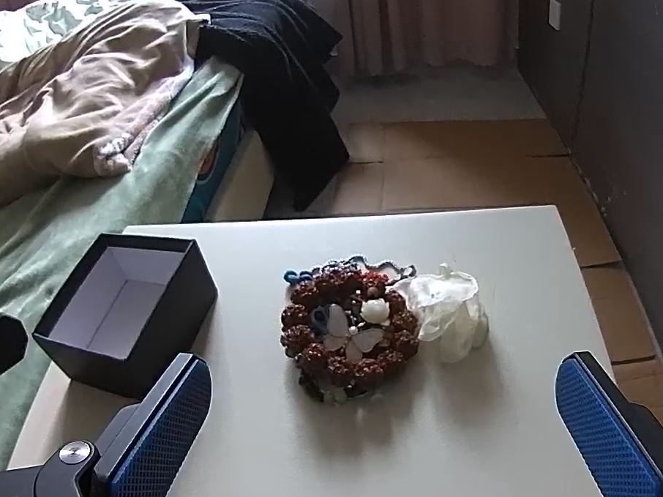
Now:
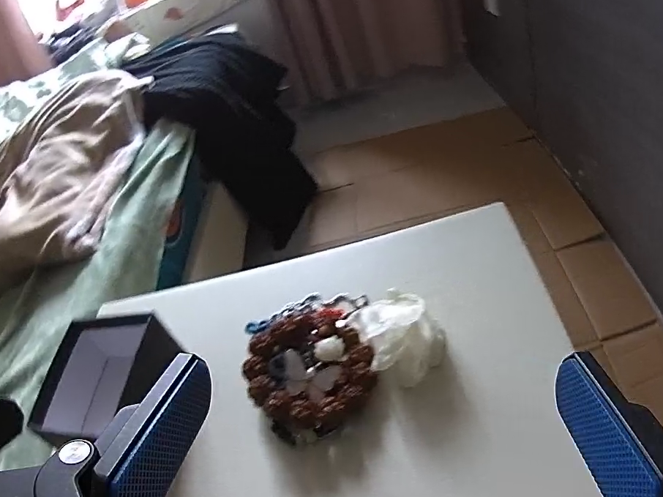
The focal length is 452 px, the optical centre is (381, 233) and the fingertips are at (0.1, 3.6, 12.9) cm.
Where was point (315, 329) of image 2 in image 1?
[360, 288]
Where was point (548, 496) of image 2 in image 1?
[568, 491]
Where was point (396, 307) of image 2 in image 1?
[447, 283]
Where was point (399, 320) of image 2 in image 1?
[452, 295]
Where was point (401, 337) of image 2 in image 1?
[451, 311]
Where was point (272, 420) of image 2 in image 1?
[301, 373]
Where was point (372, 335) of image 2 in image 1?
[422, 305]
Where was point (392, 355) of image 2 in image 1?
[440, 328]
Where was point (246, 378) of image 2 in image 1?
[285, 326]
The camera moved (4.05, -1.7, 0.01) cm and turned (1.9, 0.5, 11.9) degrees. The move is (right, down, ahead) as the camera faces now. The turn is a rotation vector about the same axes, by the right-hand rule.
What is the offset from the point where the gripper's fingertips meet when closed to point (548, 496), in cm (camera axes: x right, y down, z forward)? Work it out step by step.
In image 1: (568, 491)
Lens distortion: too large to triangulate
Depth ≈ 20.6 cm
Right of the camera ≈ 9.2 cm
Down from the camera ≈ 14.5 cm
Offset = (right, down, depth) - fingertips = (9.2, 14.5, 20.6) - (0.1, 3.6, 12.9) = (9.1, 10.9, 7.7) cm
Is that point where the fingertips would close? no
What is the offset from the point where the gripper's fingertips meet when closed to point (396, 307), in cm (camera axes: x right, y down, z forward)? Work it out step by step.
In image 1: (447, 283)
Lens distortion: small
With the camera's turn undone = (447, 283) rotated by (-1.9, -0.5, -11.9) degrees = (454, 284)
Shift in x = 454 - 396 = 58 px
Pixels from centre = 454 - 381 = 73 px
Depth = (focal length × move right - pixels from centre × move ahead) / shift = (452 × 4.05 - 73 × 0.01) / 58 = (1830.6 - 0.73) / 58 = 1829.87 / 58 = 31.5 cm
Right of the camera = (x - centre x) × depth / focal length = (396 - 381) × 31.5 / 452 = 1.0 cm
Down from the camera = (y - centre y) × depth / focal length = (307 - 233) × 31.5 / 452 = 5.2 cm
Offset = (right, down, depth) - fingertips = (1.0, 5.2, 31.5) - (0.1, 3.6, 12.9) = (0.9, 1.6, 18.6) cm
Is that point where the fingertips would close? no
